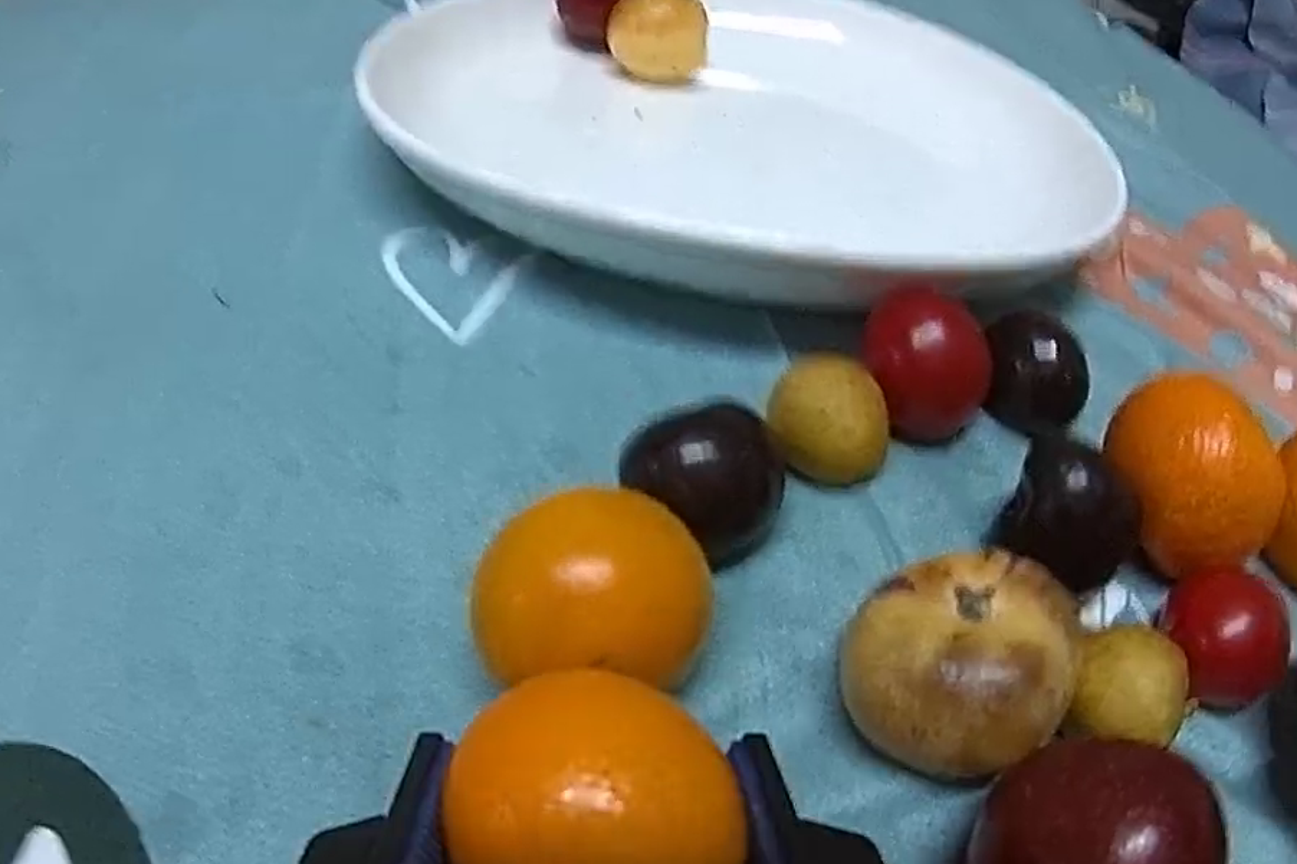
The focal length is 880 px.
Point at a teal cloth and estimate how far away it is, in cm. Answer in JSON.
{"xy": [85, 367], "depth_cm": 19.4}
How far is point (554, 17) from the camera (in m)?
0.320
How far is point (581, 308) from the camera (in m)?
0.215
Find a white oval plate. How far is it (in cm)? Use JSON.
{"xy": [805, 191], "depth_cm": 25.8}
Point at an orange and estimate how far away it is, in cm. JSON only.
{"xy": [591, 814], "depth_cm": 9.3}
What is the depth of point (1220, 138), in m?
0.347
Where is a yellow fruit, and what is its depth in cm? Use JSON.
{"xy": [657, 36], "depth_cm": 29.1}
